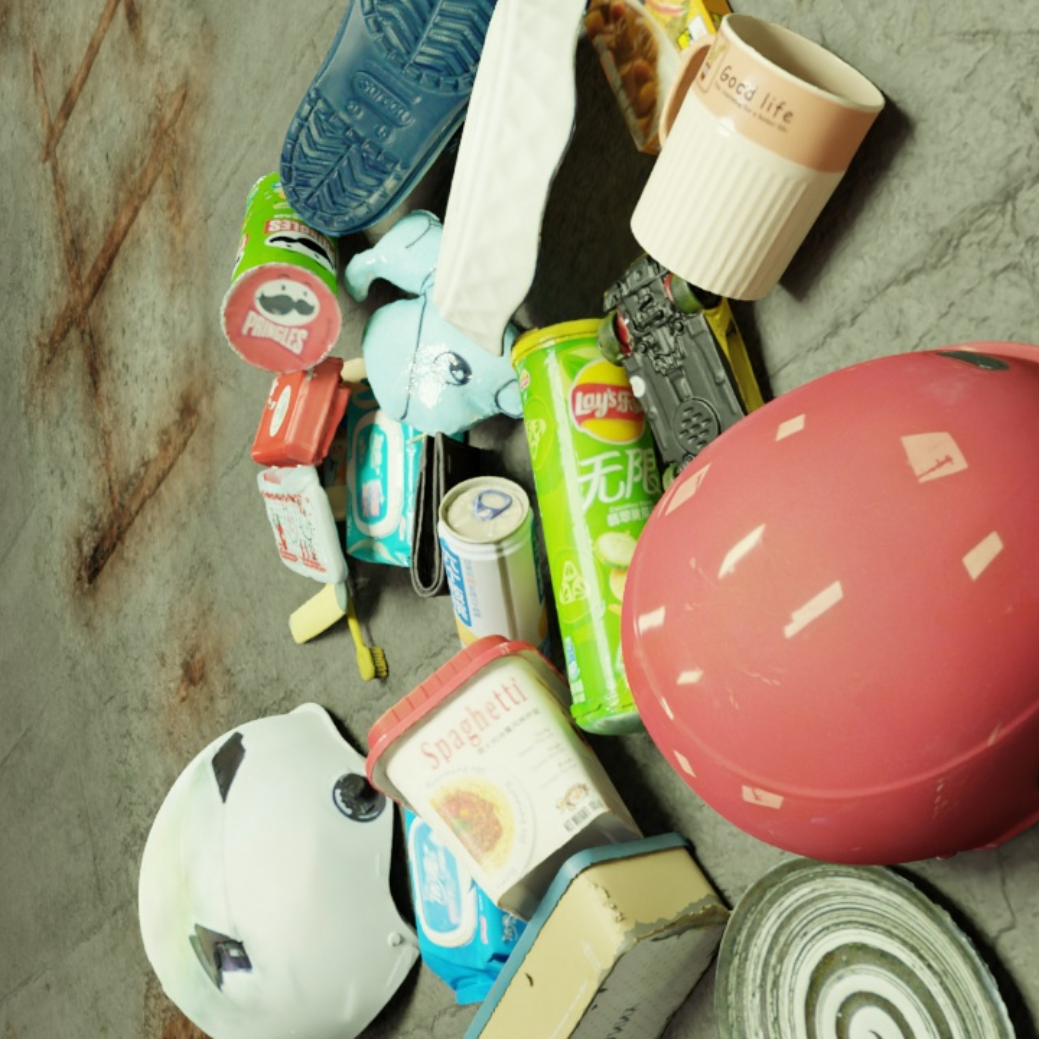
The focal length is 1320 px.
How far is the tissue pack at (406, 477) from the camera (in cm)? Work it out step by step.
Edges: (370, 388), (352, 558)
True size ≈ 11.6 cm
Size in the image = √((370 − 352)² + (558 − 388)²) = 171 px
Distance from the camera = focal length × true size ÷ size in the image = 1320 × 11.6 ÷ 171 = 89.5 cm
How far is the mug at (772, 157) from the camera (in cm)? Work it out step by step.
Edges: (809, 39), (673, 274)
True size ≈ 13.0 cm
Size in the image = √((809 − 673)² + (274 − 39)²) = 272 px
Distance from the camera = focal length × true size ÷ size in the image = 1320 × 13.0 ÷ 272 = 63.1 cm
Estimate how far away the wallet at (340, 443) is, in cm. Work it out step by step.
Edges: (362, 357), (334, 520)
True size ≈ 12.2 cm
Size in the image = √((362 − 334)² + (520 − 357)²) = 165 px
Distance from the camera = focal length × true size ÷ size in the image = 1320 × 12.2 ÷ 165 = 97.6 cm
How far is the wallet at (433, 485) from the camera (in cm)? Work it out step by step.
Edges: (455, 438), (431, 597)
True size ≈ 9.8 cm
Size in the image = √((455 − 431)² + (597 − 438)²) = 161 px
Distance from the camera = focal length × true size ÷ size in the image = 1320 × 9.8 ÷ 161 = 80.3 cm
